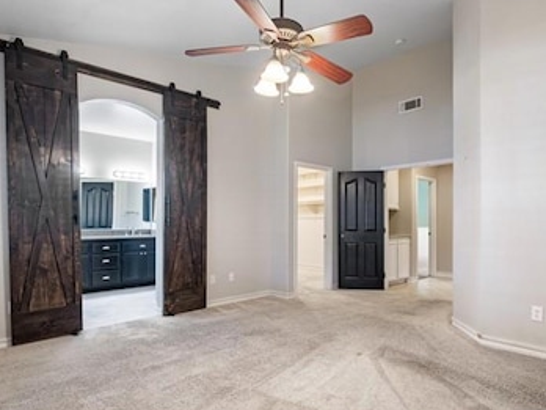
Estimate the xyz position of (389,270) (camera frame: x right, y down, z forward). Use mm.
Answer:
(2032, 1130, 6520)

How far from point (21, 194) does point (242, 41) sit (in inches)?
109

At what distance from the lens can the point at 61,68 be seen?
13.5 feet

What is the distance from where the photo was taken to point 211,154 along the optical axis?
17.4 ft

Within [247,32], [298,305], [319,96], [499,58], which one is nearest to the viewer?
[499,58]

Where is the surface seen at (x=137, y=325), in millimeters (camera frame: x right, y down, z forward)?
(-1441, 1310, 4328)

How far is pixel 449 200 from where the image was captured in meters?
7.45

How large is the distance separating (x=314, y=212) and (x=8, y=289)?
5312 millimetres

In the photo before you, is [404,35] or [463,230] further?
[404,35]

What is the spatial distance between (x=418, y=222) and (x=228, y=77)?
4475 mm

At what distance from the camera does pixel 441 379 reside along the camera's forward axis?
8.86ft

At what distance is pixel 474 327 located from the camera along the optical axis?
3547 mm

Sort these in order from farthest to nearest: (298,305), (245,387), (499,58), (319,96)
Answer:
(319,96)
(298,305)
(499,58)
(245,387)

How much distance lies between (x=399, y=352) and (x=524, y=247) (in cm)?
141

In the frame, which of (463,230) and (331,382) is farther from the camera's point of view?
(463,230)

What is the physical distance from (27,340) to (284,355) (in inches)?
96.7

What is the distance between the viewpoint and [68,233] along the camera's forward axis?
13.5 ft

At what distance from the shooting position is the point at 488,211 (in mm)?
3451

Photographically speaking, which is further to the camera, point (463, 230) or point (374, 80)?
point (374, 80)

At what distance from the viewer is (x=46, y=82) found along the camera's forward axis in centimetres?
402

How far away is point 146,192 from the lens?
793 cm

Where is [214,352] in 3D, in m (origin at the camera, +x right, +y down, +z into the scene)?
(-0.49, 1.28, 3.42)

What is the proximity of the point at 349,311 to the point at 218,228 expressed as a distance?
204 cm
